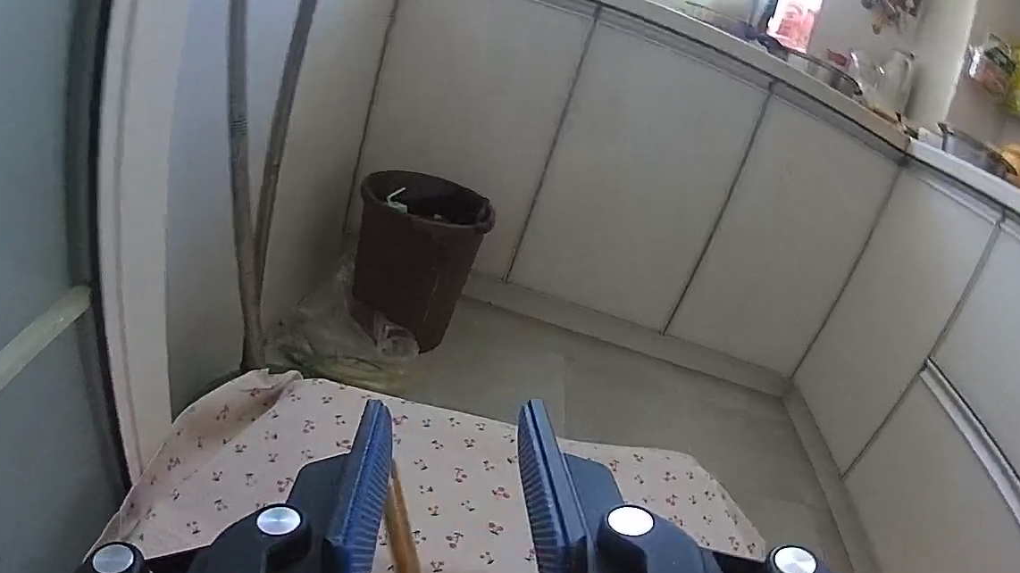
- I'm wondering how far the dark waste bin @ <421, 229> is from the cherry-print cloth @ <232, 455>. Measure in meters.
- 0.559 m
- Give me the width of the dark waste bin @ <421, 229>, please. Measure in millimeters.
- 214 mm
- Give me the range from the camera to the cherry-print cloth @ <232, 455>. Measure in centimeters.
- 44.1 cm
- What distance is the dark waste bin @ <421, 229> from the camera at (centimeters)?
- 92.6 cm
